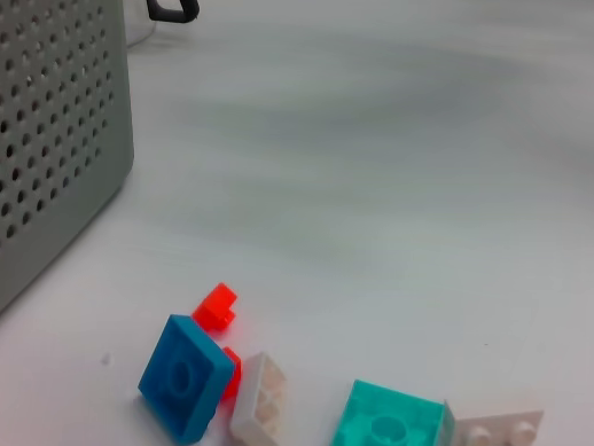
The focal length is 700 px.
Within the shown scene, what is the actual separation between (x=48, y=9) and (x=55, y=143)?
0.056m

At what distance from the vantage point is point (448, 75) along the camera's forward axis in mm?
521

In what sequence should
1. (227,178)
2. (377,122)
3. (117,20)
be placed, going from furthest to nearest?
(377,122) → (227,178) → (117,20)

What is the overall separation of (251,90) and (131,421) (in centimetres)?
29.7

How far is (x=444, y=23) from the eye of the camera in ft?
2.044

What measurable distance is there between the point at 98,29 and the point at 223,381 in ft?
0.573

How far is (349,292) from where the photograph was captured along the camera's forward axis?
311mm

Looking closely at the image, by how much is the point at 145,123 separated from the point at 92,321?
0.618ft

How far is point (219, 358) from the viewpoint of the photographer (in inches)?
9.27

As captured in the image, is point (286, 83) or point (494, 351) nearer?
point (494, 351)

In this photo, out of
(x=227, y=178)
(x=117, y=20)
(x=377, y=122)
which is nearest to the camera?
(x=117, y=20)

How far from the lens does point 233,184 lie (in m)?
0.385

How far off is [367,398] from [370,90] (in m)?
0.297

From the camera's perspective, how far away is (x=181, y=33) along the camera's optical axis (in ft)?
1.944

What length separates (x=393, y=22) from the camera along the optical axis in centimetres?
62.3

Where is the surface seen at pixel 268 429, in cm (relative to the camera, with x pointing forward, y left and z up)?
(23.4, 0.9, -6.9)

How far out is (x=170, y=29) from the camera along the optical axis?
0.601m

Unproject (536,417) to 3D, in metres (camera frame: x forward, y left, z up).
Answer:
(0.240, -0.080, -0.066)

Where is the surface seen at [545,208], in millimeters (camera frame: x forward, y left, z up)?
(372, -130, 8)

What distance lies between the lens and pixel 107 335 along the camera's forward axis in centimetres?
28.5

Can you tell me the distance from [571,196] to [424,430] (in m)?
0.199

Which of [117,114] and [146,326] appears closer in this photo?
[146,326]

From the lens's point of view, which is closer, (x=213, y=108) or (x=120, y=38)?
(x=120, y=38)
